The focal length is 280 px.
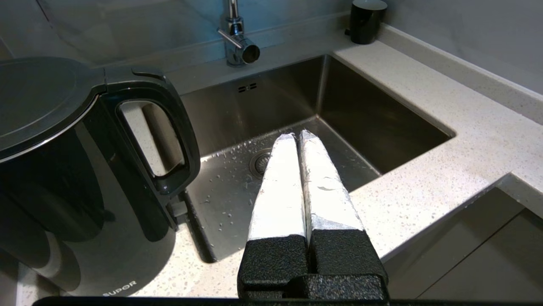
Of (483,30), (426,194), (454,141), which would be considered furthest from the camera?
(483,30)

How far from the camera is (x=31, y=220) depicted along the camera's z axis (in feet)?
0.660

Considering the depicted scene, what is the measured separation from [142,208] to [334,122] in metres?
0.654

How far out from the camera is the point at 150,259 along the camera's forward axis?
1.041 ft

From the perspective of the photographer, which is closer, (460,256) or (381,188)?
(381,188)

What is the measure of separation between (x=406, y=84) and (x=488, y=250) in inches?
15.29

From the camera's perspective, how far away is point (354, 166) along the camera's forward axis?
760mm

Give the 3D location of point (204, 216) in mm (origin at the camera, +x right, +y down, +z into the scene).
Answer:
(-161, 141, 657)

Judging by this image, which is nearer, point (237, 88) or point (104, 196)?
point (104, 196)

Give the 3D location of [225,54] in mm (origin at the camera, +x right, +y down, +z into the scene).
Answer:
(-118, -259, 695)

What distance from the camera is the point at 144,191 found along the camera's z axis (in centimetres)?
28.4

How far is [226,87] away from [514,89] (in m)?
0.611

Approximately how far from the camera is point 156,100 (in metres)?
0.239

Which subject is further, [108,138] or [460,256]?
[460,256]

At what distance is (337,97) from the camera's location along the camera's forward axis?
78.5cm

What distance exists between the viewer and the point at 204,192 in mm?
686

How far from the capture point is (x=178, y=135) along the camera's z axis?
11.01 inches

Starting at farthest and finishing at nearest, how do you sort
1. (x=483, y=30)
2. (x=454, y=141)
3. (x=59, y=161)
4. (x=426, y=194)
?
(x=483, y=30), (x=454, y=141), (x=426, y=194), (x=59, y=161)

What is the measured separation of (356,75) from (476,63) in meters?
0.256

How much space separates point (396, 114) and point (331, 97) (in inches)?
8.66

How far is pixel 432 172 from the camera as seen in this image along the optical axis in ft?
1.482

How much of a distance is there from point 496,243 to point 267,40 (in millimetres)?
695

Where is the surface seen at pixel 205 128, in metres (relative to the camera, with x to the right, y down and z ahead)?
(-0.166, -0.071, 0.696)
